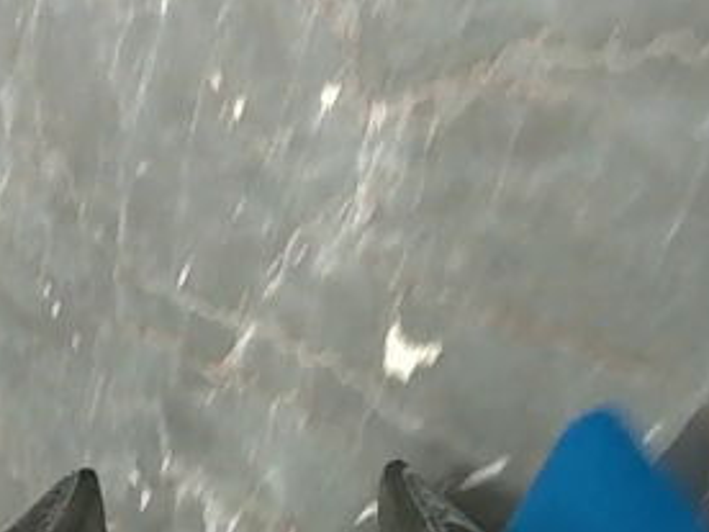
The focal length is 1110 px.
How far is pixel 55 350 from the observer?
247 millimetres

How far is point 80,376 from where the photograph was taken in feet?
0.77

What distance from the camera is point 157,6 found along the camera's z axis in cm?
22.9

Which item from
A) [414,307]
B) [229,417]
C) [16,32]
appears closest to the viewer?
[414,307]

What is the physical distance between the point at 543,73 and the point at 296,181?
52 mm

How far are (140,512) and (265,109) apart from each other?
0.08 meters

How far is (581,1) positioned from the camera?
14.3 centimetres

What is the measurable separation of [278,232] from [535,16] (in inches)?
2.27

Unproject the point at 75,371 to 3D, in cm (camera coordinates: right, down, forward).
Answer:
(-6.1, 2.3, 23.8)

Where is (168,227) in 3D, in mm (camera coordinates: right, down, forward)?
(-36, -7, 214)

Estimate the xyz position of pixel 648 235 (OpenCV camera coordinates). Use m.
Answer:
(0.033, -0.003, 0.130)

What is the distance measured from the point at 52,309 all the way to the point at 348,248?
106mm

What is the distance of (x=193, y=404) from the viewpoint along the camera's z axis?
0.20m

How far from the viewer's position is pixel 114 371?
224 millimetres

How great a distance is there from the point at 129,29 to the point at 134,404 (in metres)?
0.08

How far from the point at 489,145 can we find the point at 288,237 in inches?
1.75

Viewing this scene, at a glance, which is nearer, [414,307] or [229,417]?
[414,307]

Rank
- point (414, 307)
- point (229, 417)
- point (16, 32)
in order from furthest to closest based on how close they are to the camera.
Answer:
point (16, 32), point (229, 417), point (414, 307)

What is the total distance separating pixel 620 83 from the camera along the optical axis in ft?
0.45

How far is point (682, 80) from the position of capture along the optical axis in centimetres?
13.0

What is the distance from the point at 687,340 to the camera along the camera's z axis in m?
0.12
